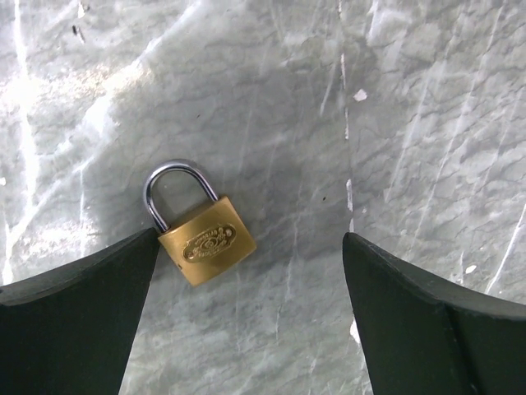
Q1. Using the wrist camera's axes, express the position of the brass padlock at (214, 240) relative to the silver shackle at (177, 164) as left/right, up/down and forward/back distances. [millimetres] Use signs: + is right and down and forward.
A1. [16, 35, 3]

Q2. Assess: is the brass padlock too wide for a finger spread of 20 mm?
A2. yep

